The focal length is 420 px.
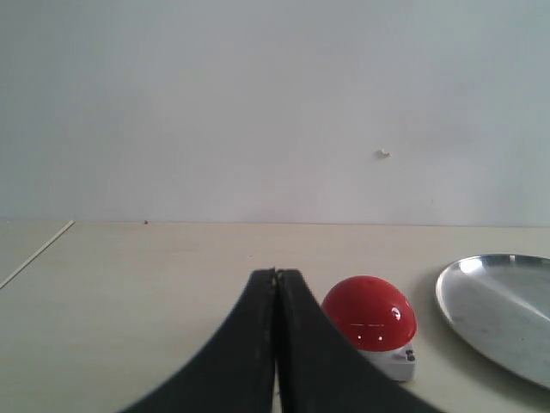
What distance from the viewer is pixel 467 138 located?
0.650m

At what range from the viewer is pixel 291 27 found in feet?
1.948

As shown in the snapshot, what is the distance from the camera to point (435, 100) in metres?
0.629

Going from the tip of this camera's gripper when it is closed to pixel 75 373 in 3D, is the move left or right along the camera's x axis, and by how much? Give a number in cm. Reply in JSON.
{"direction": "left", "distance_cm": 19.0}

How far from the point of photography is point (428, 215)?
2.320ft

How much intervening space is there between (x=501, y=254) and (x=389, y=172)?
7.67 inches

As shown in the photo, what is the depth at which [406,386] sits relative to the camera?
390 mm

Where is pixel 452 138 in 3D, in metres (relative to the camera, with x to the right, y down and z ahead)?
(0.274, -0.076, 0.651)

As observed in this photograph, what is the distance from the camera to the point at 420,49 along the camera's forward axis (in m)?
0.600

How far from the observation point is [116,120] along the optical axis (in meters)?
0.660

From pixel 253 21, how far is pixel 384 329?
434 mm

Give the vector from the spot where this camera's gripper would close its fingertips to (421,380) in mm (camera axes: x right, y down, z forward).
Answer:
(136, 147, 277)

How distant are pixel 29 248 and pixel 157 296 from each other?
25.7cm

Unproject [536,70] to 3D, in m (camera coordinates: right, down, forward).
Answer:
(0.373, -0.165, 0.606)

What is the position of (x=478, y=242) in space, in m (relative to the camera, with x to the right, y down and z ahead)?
(0.317, 0.084, 0.659)

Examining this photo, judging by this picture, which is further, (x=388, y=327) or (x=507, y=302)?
(x=507, y=302)

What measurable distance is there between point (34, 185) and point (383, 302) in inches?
23.59

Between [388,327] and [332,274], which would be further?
[332,274]

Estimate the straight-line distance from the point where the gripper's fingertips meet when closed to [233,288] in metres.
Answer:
0.434

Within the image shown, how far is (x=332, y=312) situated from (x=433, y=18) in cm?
42.4

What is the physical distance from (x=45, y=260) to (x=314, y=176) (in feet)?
1.374

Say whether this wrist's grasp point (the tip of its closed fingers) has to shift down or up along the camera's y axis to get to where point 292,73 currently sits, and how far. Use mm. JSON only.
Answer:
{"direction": "up", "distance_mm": 199}

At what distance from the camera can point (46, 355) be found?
429 millimetres

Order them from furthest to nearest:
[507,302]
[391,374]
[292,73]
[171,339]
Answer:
[292,73]
[507,302]
[171,339]
[391,374]

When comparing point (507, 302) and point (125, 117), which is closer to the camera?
point (507, 302)

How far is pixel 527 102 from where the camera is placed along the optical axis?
2.051 ft

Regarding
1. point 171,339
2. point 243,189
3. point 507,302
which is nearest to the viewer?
point 171,339
